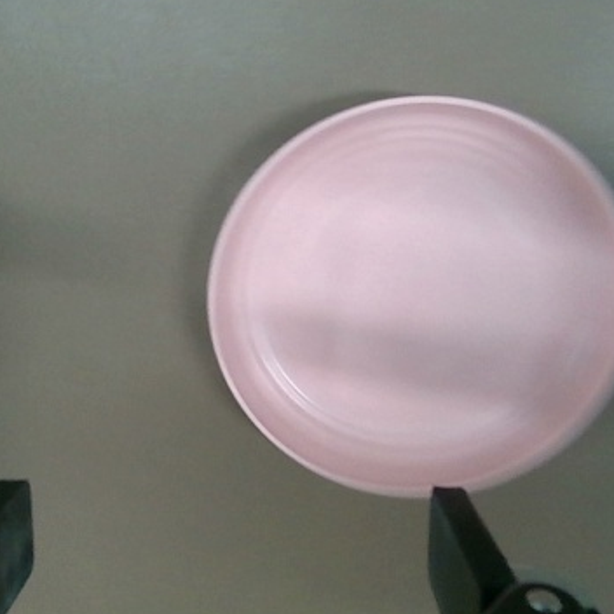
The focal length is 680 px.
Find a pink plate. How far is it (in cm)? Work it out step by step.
Pixel: (426, 299)
Edges: (424, 98), (424, 494)
Size in pixels = 494 - 98 = 396 px
Actual size ~ 20.2 cm
Depth = focal length * actual size / size in pixels = 680 * 20.2 / 396 = 34.7 cm
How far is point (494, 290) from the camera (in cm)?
33.5
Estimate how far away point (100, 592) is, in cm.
40.5
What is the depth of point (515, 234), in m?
0.327
